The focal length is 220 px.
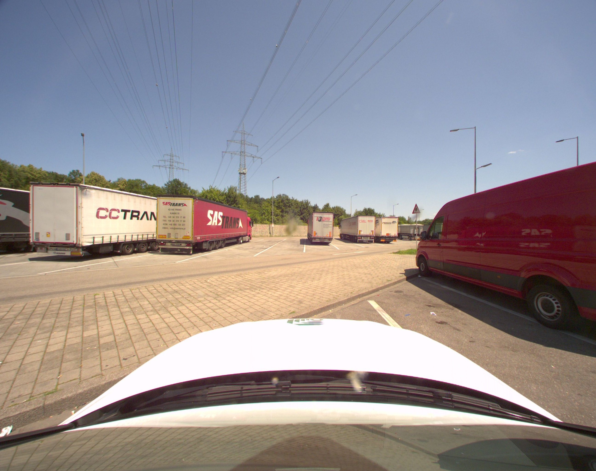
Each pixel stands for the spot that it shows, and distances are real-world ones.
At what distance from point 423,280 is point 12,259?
20.1 meters

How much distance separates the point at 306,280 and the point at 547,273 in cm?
494

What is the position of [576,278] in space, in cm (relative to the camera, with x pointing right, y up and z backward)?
(394, -63, -320)

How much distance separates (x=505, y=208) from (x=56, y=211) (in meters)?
18.1

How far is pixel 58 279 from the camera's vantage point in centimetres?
778

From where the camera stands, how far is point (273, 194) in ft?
158

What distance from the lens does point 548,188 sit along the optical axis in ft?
12.2

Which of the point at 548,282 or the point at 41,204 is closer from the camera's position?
the point at 548,282

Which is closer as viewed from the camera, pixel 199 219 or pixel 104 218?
pixel 104 218

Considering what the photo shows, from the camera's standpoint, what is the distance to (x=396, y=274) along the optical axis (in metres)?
8.01

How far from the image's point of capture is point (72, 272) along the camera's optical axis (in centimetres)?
932

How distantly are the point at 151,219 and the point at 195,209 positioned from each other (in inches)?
168

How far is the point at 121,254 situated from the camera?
14.5 metres

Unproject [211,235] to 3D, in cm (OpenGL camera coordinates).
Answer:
(-733, -14, -1803)

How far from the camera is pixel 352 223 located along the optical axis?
35568 millimetres

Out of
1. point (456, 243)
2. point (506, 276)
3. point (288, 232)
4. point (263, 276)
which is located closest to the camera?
point (506, 276)

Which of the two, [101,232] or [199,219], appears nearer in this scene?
[101,232]

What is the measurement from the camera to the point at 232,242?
24.8 m

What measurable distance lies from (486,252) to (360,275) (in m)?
3.52

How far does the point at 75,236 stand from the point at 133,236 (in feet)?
11.9

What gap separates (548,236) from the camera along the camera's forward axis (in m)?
3.63

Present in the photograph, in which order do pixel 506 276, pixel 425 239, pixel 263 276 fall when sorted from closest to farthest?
pixel 506 276 → pixel 263 276 → pixel 425 239

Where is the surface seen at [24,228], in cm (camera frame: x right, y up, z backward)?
(-1777, 34, -1425)
